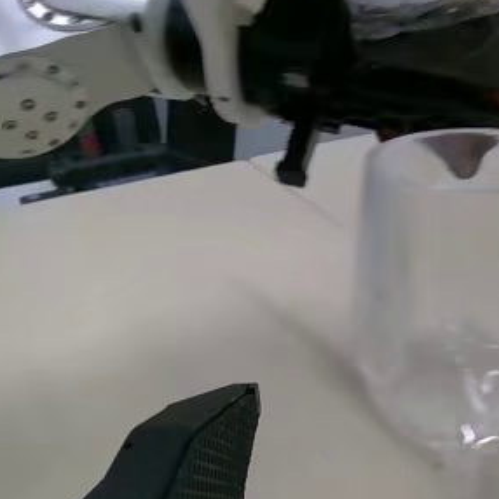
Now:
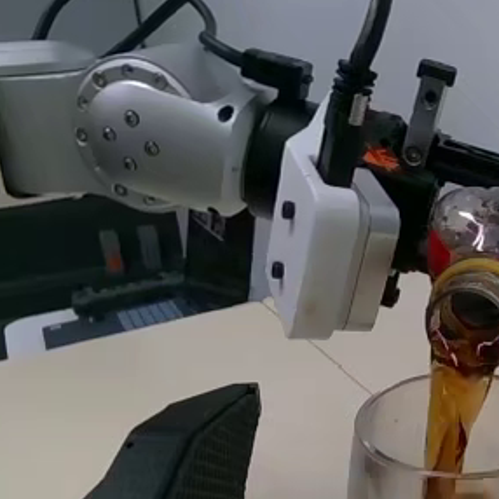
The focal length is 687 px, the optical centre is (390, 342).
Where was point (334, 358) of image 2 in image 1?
[326, 211]
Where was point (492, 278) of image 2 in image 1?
moved
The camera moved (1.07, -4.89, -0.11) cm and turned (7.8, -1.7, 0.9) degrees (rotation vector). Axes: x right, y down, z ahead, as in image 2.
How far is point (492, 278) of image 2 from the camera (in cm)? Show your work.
Match in image 1: it moved, so can't triangulate
Depth by eye ~ 16.5 cm
